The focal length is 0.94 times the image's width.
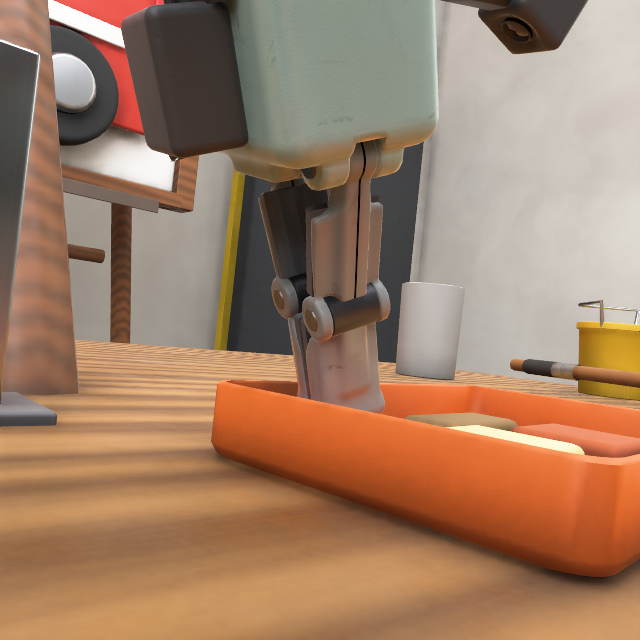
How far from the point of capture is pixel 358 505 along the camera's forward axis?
160mm

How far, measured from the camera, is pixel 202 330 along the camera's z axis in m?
2.469

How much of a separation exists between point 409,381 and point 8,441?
573 mm

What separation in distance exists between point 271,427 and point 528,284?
9.231 feet

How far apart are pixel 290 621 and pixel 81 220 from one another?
224.2 cm

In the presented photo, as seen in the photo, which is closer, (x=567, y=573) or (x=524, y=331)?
(x=567, y=573)

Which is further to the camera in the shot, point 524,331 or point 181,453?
point 524,331

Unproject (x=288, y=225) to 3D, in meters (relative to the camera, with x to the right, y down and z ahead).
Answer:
(-0.011, -0.032, 0.208)

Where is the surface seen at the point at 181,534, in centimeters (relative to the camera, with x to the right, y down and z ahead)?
(-2.8, 4.4, 12.5)

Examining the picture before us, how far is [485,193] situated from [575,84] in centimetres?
61.5

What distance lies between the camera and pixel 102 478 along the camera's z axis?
0.160 m

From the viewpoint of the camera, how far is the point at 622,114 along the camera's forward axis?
2556 millimetres

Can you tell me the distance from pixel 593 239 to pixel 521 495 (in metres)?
2.744

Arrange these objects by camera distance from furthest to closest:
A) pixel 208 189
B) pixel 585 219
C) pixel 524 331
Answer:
pixel 524 331 > pixel 585 219 > pixel 208 189

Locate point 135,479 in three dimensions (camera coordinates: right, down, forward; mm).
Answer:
(-49, 43, 163)

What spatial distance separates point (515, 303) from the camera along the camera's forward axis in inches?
112.28

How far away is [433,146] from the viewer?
130.81 inches

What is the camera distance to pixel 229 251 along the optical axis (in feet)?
8.016

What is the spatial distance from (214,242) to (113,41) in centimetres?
119.5

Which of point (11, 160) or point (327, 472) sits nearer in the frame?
point (327, 472)

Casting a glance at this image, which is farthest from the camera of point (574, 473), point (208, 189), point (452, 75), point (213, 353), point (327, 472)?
point (452, 75)

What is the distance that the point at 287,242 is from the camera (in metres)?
0.208

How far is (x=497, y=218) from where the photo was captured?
297.1 cm
